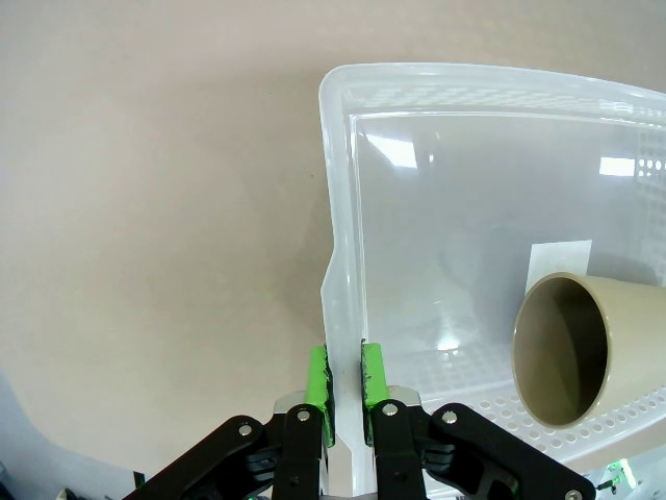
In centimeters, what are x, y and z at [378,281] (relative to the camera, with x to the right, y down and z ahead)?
(2.7, 1.5, 21.8)

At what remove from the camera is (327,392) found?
11.6 cm

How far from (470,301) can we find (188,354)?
206 mm

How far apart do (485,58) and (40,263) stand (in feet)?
1.19

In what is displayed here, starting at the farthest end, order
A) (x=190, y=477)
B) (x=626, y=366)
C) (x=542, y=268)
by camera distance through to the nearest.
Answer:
(x=542, y=268) → (x=626, y=366) → (x=190, y=477)

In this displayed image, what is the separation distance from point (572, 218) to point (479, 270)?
6.9 cm

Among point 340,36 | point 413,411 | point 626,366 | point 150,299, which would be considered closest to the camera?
point 413,411

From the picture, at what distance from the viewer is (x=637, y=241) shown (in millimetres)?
205

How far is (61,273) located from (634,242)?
439 millimetres

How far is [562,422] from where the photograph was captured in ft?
0.56

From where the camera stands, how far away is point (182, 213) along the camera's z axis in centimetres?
22.7

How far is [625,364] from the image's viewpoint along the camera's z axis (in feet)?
0.46

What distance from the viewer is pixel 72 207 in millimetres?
231

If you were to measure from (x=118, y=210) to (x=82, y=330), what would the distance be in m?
0.12

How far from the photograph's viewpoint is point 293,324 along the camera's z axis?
9.83 inches

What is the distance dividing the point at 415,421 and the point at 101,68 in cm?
26.2

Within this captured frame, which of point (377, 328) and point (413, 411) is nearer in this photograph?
point (413, 411)

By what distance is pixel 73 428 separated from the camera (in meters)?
0.33

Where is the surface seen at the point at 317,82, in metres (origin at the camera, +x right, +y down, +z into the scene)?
(-0.008, -0.095, 0.193)

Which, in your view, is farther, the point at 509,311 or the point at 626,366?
the point at 509,311

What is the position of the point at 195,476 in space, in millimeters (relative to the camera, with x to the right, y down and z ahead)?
(-33, 54, 76)

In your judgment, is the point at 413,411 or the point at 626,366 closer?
the point at 413,411

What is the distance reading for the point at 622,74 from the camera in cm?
17.0
